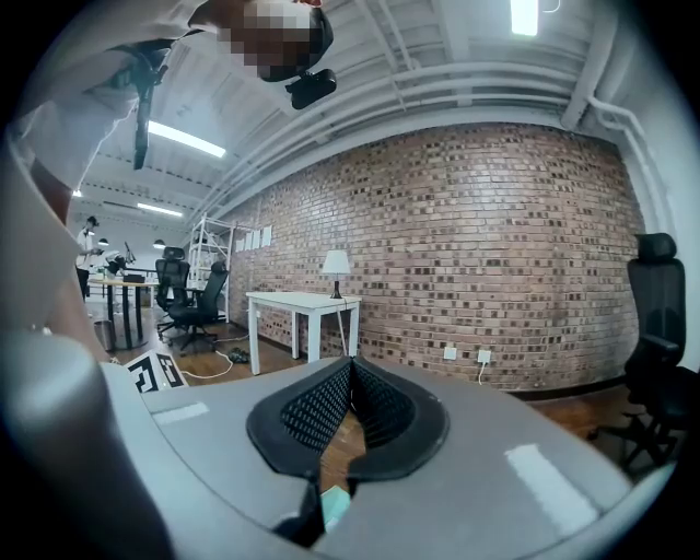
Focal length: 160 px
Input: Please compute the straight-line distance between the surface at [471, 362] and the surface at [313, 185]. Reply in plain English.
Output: It comes to 2.34 meters.
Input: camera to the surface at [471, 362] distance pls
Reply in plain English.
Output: It's about 0.97 meters away.
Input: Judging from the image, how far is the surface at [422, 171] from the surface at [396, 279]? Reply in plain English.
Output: Best guess: 0.97 meters.
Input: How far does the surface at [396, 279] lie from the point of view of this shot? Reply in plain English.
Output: Maybe 1.29 meters.
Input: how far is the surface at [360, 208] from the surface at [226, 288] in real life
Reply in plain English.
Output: I get 2.84 meters.
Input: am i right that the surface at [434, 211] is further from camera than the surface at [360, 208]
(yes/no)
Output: no
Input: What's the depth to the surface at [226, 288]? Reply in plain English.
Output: Looks like 2.63 meters.
